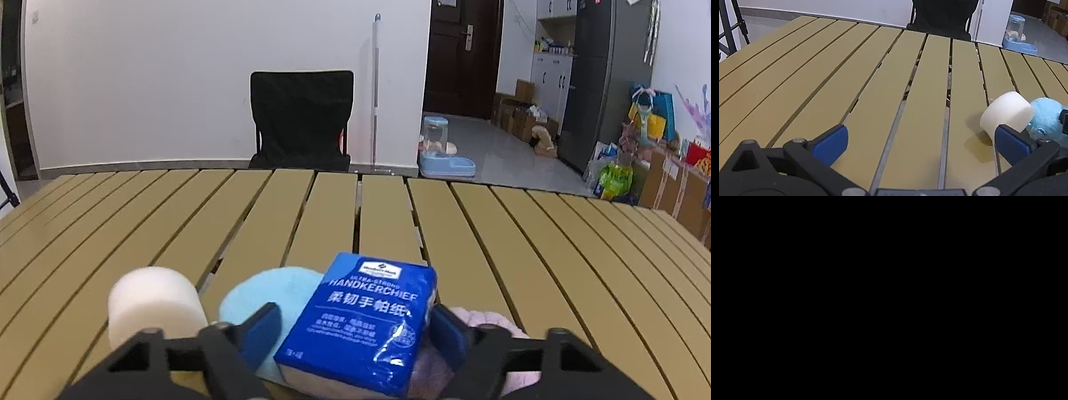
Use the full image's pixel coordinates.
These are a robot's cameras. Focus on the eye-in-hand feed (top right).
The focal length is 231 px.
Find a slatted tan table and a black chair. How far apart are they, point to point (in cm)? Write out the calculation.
Slatted tan table: at (799, 80), depth: about 30.6 cm
Black chair: at (944, 2), depth: about 118.7 cm
Gap across the image: about 48.2 cm
Depth gap = 118.7 - 30.6 = 88.1 cm
Distance = sqrt(gap across the image^2 + depth gap^2) = sqrt(48.2^2 + 88.1^2) = 100.4 cm
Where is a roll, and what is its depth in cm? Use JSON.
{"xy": [1006, 113], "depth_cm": 22.9}
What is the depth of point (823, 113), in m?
0.257
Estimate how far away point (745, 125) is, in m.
0.206
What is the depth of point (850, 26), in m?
0.535
